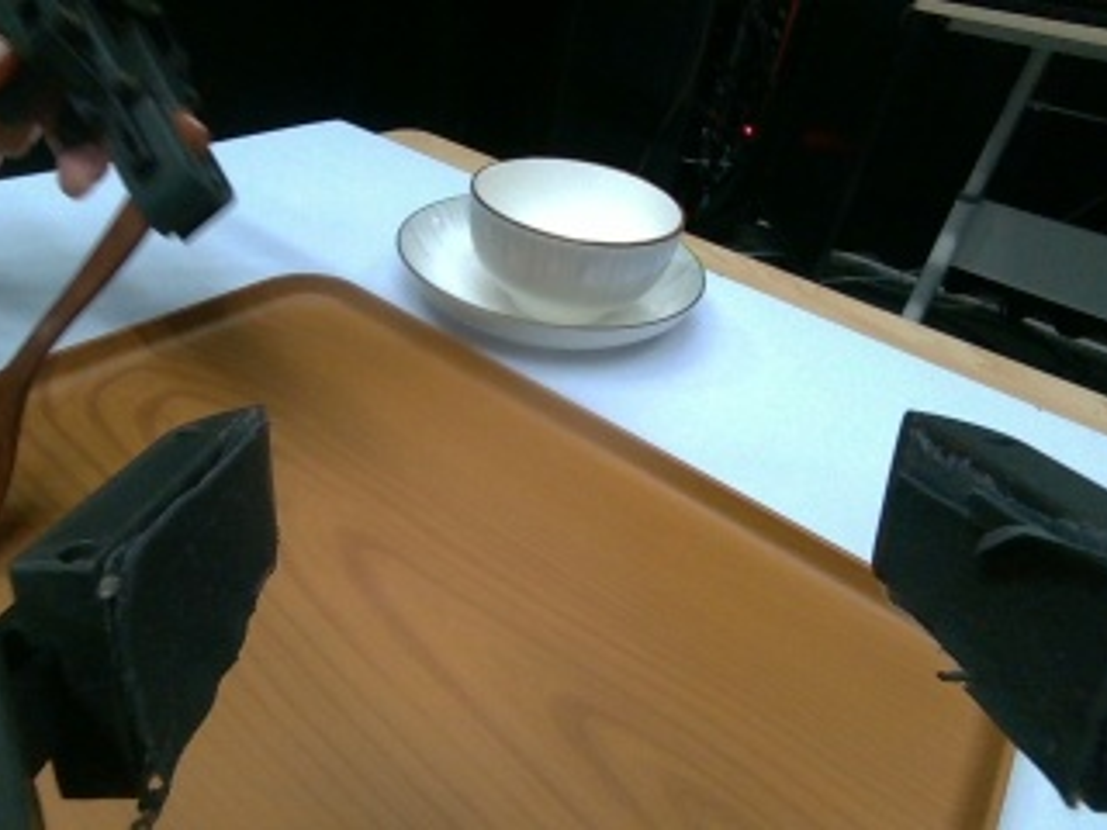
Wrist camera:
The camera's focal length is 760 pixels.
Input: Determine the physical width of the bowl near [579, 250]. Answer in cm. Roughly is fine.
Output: It measures about 10cm.
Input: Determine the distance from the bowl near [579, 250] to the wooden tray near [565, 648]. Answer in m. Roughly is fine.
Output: Around 0.19m.
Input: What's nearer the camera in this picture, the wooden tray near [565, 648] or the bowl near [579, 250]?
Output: The wooden tray is closer to the camera.
